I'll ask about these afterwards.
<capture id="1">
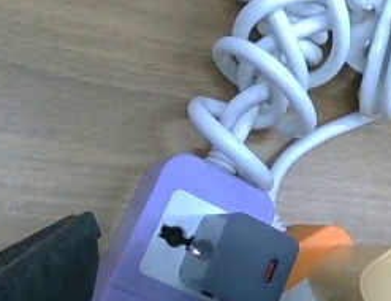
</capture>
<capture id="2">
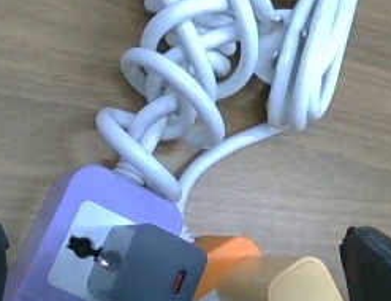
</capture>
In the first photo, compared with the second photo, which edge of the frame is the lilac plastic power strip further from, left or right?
left
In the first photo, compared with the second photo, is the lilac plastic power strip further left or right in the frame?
right
